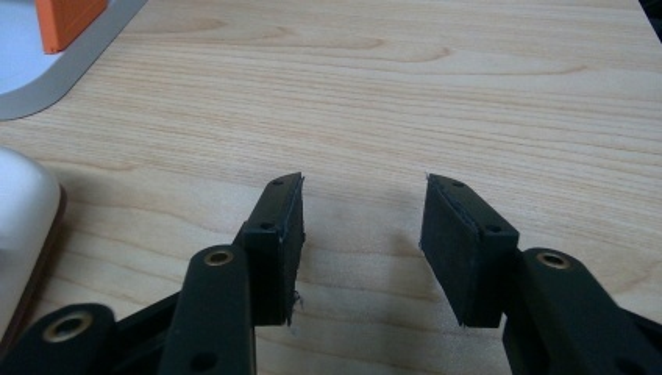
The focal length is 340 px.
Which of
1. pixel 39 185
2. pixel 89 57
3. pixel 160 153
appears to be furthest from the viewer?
pixel 89 57

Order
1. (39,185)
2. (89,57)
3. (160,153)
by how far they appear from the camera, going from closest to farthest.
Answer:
(39,185), (160,153), (89,57)

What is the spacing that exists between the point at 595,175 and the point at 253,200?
0.433 feet

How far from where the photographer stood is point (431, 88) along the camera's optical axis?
0.512 ft

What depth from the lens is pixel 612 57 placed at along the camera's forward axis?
17.1 centimetres

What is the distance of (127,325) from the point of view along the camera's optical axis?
0.201 feet

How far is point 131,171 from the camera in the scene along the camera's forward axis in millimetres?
129

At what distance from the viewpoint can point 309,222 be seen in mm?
119

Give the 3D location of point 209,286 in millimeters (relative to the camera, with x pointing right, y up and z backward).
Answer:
(-21, -18, -60)

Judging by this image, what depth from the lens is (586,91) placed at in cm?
15.7

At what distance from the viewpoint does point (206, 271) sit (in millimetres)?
64

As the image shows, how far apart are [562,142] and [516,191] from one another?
1.41 inches

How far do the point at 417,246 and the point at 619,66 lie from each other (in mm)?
148

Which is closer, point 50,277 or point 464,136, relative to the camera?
point 50,277

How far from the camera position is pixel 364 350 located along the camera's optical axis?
97 millimetres

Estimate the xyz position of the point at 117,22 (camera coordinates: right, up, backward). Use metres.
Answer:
(-0.108, 0.084, -0.172)

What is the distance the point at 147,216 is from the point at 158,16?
125 mm

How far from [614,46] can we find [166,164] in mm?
225

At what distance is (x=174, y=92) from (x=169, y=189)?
0.052 m

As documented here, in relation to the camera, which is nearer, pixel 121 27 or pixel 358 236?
pixel 358 236

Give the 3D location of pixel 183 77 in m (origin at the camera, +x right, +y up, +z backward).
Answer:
(-0.068, 0.051, -0.157)

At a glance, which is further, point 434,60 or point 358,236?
point 434,60

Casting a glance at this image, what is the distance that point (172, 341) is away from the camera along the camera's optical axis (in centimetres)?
4.9
